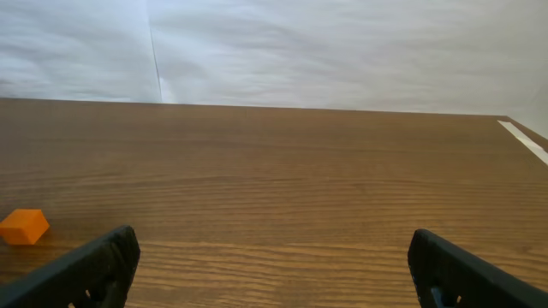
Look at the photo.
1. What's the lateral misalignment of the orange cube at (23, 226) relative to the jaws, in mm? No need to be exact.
260 left
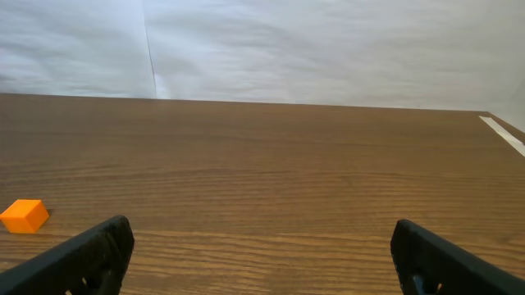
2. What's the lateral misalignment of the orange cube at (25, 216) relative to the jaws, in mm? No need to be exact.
258 left
